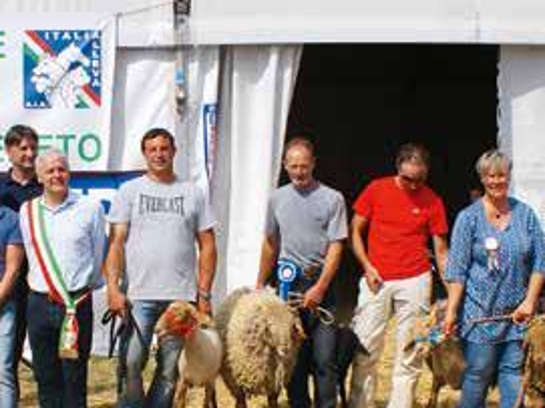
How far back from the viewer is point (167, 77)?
784cm

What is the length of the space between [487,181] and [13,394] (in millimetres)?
2464

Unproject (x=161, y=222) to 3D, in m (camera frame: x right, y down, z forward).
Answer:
(-0.52, 0.08, 5.64)

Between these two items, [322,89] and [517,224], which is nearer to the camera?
[517,224]

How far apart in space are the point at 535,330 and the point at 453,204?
8.07 m

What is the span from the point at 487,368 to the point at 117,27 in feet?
10.7

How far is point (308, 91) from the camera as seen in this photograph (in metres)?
13.9

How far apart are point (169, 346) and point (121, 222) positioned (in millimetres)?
636

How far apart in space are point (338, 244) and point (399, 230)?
0.32 metres

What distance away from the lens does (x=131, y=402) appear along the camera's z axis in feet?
19.1

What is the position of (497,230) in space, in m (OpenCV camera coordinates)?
(1.07, 0.12, 5.89)

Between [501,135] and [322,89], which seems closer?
[501,135]

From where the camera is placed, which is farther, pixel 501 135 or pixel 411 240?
pixel 501 135

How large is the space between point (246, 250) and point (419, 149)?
91.9 inches

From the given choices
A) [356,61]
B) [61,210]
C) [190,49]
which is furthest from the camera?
[356,61]

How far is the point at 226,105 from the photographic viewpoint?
798 cm

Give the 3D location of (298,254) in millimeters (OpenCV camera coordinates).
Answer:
(125, 244, 5926)

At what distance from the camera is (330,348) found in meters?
6.00

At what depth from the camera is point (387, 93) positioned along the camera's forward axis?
14188 mm

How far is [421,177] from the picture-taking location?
602cm

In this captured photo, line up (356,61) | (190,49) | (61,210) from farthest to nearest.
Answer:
(356,61), (190,49), (61,210)

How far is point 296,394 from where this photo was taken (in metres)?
6.20

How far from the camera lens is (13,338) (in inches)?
222
